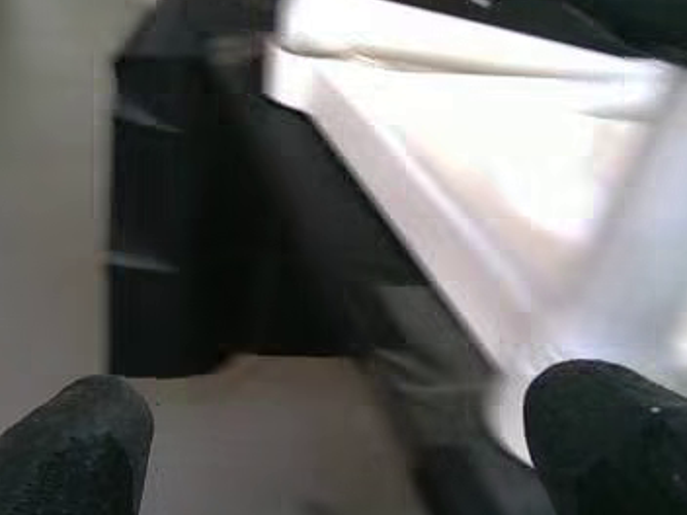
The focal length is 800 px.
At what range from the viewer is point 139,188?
85.4cm

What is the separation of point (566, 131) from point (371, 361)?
0.215 m

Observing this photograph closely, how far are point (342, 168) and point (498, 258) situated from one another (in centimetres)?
15.3

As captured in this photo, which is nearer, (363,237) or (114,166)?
(363,237)

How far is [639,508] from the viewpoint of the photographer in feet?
0.250

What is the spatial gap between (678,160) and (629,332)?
0.052 metres

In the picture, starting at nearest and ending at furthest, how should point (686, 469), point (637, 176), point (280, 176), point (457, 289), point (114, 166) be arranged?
point (686, 469), point (637, 176), point (457, 289), point (280, 176), point (114, 166)

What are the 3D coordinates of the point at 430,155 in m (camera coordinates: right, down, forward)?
(0.042, -0.050, 0.400)

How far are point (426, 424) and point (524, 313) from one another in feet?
0.179

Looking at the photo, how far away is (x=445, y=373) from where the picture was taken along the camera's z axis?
312 millimetres

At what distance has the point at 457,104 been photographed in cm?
46.8

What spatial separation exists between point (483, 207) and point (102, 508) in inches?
11.93

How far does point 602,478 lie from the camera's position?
8.3 cm

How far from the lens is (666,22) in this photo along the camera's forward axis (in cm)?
18.7

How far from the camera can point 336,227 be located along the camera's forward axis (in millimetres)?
399

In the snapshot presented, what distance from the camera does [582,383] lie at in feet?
0.310

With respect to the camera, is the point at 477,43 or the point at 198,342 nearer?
the point at 477,43

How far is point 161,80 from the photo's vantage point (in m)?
0.813

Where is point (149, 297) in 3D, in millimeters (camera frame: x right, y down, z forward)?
(-227, 47, 908)

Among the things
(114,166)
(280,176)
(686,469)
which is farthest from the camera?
(114,166)

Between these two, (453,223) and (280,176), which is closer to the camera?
(453,223)

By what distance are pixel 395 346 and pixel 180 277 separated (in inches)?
23.92

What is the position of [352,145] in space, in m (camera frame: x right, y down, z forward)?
(0.004, -0.061, 0.436)
